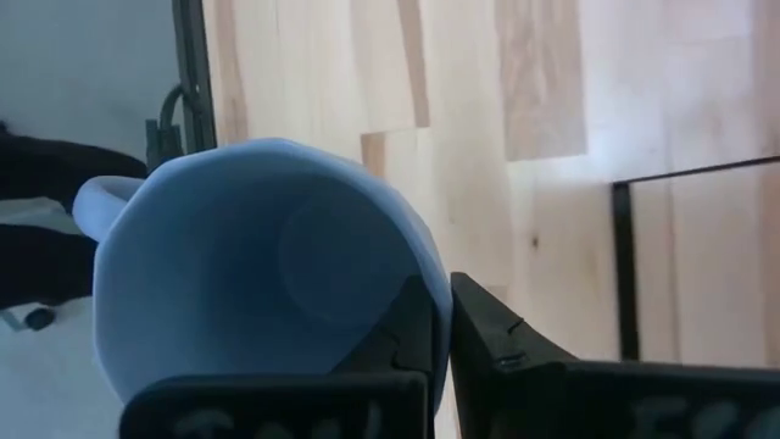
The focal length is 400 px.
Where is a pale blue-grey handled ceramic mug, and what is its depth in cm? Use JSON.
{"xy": [263, 245], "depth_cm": 15.0}
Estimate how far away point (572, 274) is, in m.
0.234
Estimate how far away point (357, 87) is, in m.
0.248
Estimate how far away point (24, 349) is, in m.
1.208
